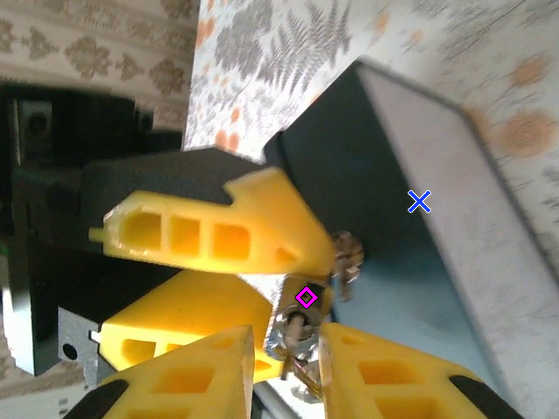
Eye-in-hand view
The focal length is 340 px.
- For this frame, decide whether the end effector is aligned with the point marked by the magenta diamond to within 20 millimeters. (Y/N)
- Y
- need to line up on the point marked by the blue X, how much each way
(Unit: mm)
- 52 millimeters to the right and 19 millimeters up
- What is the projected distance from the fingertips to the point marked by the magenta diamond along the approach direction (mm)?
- 8 millimeters
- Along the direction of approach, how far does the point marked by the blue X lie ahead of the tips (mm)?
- 50 millimeters
